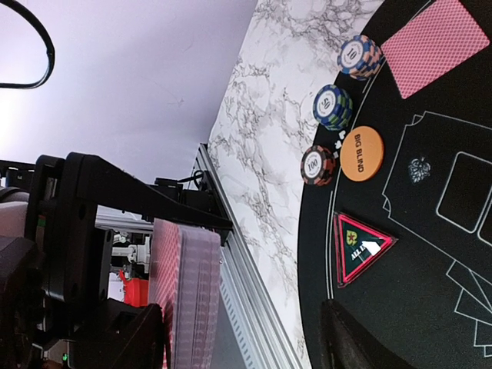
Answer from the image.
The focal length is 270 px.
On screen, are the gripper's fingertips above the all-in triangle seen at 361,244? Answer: No.
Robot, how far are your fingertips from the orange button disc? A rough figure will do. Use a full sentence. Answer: The separation between the fingertips and the orange button disc measures 18cm.
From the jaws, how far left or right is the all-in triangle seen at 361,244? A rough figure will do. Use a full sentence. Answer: The off-center distance of the all-in triangle seen at 361,244 from the gripper centerline is 10cm right.
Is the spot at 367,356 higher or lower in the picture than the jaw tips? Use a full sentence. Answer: In the picture, the spot at 367,356 appears lower than the jaw tips.
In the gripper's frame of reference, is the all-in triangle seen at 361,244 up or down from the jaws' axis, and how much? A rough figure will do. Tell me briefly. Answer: It's 4cm down.
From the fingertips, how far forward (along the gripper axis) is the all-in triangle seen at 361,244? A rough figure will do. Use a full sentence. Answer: The gripper's remaining advance to be level with the all-in triangle seen at 361,244 is 9cm.
